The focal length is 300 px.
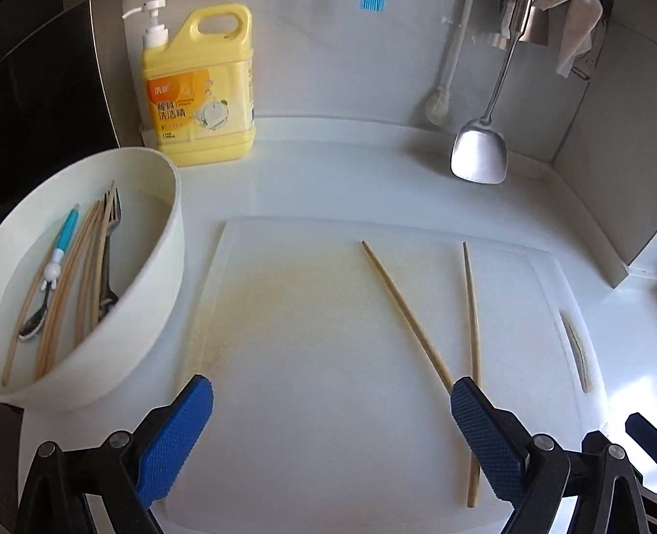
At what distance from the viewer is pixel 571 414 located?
17.7 centimetres

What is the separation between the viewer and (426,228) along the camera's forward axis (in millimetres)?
303

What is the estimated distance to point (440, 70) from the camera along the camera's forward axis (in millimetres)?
351

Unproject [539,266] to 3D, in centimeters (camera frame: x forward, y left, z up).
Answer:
(28.8, -24.8, 0.6)

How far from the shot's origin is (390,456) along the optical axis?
160 millimetres

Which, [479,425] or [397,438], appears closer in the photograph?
[479,425]

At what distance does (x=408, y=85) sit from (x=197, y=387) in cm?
45.3

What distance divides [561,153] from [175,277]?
65.5cm

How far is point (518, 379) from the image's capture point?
0.653 ft

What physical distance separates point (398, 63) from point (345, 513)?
50.0 cm

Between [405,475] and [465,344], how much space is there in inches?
4.50

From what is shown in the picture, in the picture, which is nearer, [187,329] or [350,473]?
[350,473]

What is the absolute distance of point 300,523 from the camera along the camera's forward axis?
130 millimetres

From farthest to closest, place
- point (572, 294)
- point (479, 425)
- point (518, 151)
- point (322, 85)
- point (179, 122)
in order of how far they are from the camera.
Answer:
point (518, 151), point (322, 85), point (179, 122), point (572, 294), point (479, 425)

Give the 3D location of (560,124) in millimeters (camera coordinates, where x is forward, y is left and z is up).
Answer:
(386, -428, 281)

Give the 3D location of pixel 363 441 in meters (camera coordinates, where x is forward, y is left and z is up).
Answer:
(0.167, -0.022, -0.111)

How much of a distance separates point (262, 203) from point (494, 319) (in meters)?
0.265

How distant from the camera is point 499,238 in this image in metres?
0.325

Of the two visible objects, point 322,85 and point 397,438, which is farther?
point 322,85

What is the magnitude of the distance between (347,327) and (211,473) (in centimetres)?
14.5

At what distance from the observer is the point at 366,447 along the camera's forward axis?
16.4 cm

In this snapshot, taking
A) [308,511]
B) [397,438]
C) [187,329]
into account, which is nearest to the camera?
[308,511]

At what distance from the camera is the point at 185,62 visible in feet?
0.835
